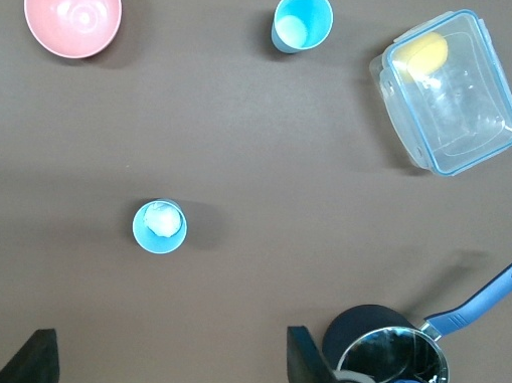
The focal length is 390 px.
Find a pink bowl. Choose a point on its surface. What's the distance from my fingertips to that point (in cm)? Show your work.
Where the fingertips would meet: at (174, 332), depth: about 16.4 cm
Pink bowl: at (72, 0), depth: about 57.1 cm
Ahead = object depth - fingertip depth = 57.1 - 16.4 = 40.7 cm
Right of the fingertips: about -17.7 cm
Down from the fingertips: about -34.1 cm
Total distance = sqrt(ahead^2 + right^2 + down^2) = sqrt(40.7^2 + (-17.7)^2 + (-34.1)^2) = 56.0 cm
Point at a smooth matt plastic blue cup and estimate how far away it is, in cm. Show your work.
Pixel: (303, 18)
Opposite edges: (274, 21), (332, 21)
Apparent size = 332 - 274 = 58 px
Real size: about 8.4 cm
Depth = focal length * real size / apparent size = 390 * 8.4 / 58 = 56.5 cm
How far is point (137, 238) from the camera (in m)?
0.593
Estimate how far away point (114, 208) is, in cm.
63.4
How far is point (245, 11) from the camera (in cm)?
58.1
